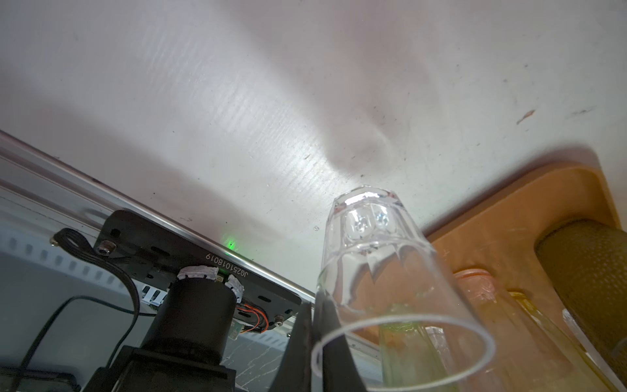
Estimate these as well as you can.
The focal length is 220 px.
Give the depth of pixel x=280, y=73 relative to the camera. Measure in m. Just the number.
0.127
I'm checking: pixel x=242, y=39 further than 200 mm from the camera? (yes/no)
no
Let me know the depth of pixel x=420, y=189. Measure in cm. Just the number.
17.4
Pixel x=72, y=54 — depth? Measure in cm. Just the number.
12.0
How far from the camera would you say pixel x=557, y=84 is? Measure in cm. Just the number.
13.3
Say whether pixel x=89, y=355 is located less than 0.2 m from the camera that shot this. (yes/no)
no
